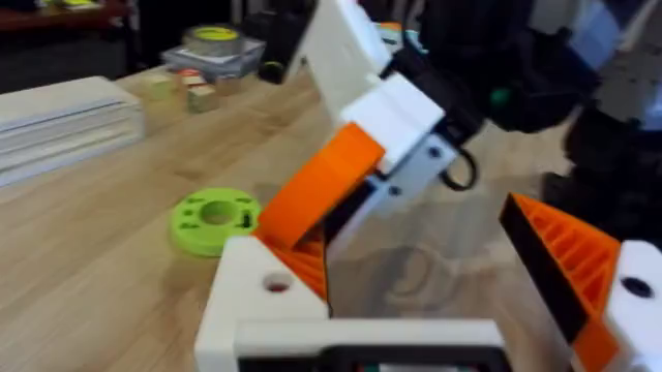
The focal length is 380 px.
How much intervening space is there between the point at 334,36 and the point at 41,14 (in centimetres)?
137.7

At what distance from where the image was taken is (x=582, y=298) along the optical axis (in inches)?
4.49

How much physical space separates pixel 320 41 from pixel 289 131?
0.32 meters

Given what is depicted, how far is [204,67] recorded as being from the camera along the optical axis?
0.66 metres

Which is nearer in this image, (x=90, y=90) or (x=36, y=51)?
(x=90, y=90)

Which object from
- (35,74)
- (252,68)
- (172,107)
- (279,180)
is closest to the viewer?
(279,180)

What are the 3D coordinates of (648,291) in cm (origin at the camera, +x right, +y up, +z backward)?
(9.4, -3.0, -11.0)

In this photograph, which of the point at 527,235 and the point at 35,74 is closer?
the point at 527,235

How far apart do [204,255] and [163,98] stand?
36.3 cm

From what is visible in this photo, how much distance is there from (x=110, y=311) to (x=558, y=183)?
1.796 ft

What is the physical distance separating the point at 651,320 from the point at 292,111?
0.58 metres

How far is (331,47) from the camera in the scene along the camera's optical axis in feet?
0.84

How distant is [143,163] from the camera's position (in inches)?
18.32

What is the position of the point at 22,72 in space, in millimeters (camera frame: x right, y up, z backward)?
(-2094, 800, -2576)

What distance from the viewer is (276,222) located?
5.61 inches

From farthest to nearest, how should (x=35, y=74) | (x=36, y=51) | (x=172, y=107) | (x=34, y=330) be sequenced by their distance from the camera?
(x=36, y=51)
(x=35, y=74)
(x=172, y=107)
(x=34, y=330)

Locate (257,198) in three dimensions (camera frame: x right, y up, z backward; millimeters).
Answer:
(-83, -11, -439)

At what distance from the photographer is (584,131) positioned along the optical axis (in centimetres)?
40.3

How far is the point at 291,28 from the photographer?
0.908 ft

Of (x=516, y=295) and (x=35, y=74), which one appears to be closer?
(x=516, y=295)

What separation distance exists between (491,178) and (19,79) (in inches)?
121.33

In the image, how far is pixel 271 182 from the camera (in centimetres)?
46.8

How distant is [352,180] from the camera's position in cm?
14.2
